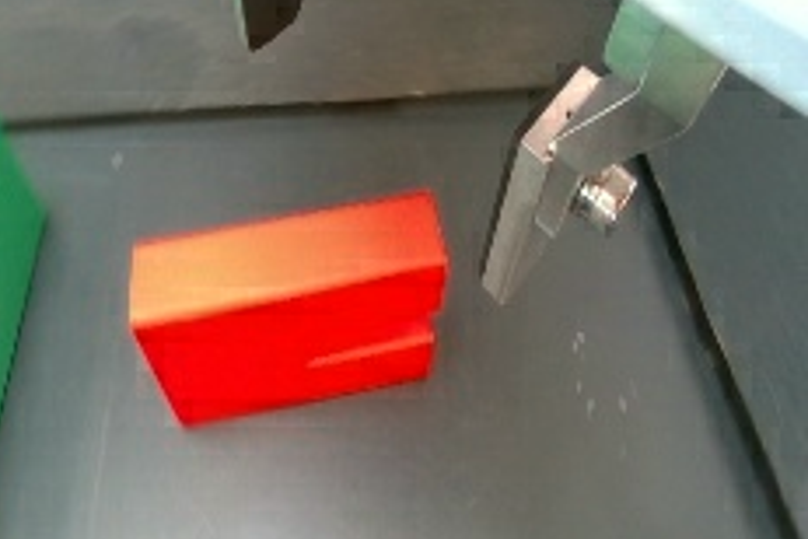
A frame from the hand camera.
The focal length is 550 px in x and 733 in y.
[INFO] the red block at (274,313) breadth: 6.3 centimeters
